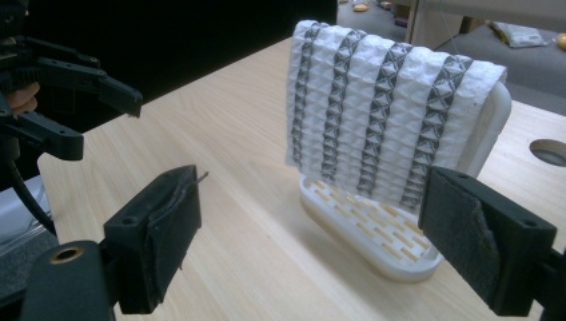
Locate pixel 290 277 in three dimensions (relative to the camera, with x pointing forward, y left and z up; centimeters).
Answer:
(28.1, -0.8, -11.3)

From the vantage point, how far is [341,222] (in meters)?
0.290

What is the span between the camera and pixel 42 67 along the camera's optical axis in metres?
0.244

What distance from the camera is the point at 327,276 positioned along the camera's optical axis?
277 mm

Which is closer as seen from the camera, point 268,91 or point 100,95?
point 100,95

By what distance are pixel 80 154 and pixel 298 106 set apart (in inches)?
6.35

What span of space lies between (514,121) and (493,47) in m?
1.790

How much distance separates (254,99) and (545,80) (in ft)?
5.603

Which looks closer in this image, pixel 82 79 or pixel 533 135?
pixel 82 79

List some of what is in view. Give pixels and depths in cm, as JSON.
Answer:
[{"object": "cloth", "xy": [394, 114], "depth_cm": 18.4}]

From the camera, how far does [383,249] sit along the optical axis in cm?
27.0

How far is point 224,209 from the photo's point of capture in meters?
0.349

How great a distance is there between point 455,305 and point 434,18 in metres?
1.805

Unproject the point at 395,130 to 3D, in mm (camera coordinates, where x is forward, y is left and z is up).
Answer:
(188, -74, 19)

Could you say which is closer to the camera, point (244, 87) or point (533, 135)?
point (533, 135)

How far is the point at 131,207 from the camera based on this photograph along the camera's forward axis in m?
0.069

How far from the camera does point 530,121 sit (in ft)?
1.293

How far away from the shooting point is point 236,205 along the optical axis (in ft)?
1.153
